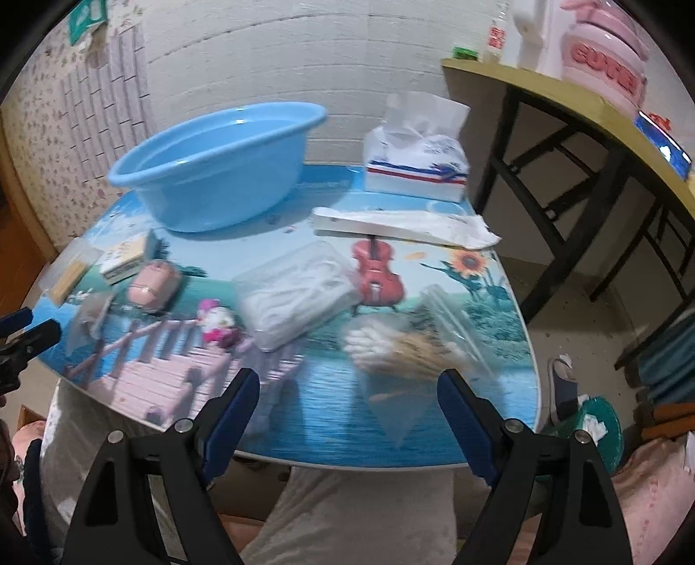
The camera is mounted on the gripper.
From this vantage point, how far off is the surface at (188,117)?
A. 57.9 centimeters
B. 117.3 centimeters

A.

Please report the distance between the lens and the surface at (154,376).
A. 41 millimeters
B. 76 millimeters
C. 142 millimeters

C.

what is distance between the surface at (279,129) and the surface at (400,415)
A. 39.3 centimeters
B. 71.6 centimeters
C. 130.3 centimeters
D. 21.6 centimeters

D.

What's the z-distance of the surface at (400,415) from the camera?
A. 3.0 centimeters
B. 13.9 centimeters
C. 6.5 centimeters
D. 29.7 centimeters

B.

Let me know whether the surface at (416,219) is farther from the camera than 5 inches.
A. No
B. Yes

B.

